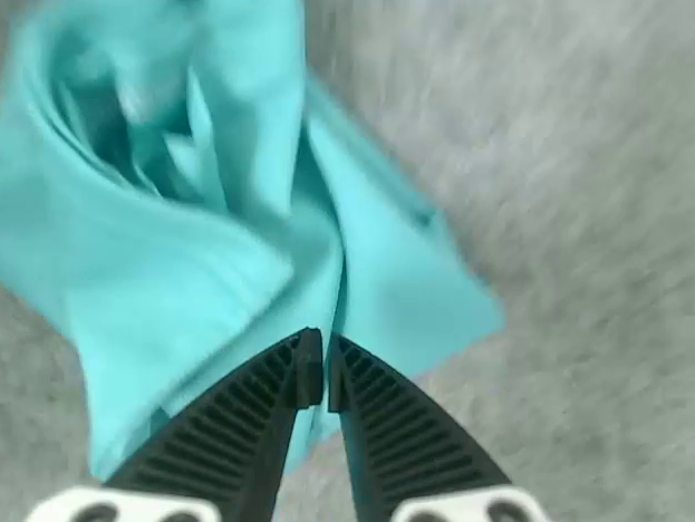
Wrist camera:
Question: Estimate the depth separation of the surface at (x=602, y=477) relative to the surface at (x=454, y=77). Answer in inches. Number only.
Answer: 2.2

